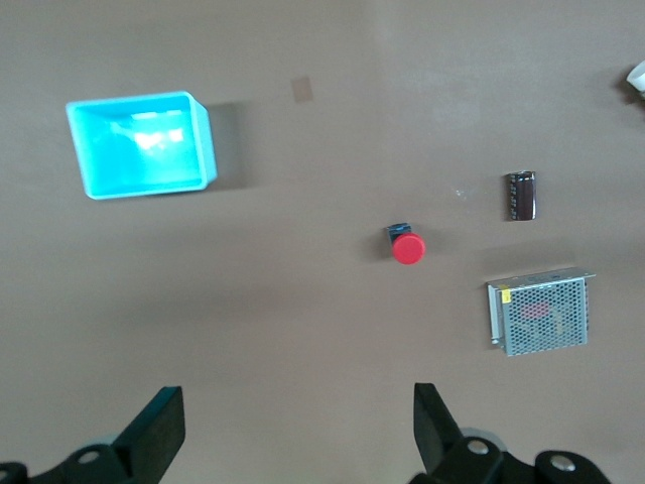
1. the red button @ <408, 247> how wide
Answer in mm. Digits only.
38
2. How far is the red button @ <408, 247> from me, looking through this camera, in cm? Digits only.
46.4
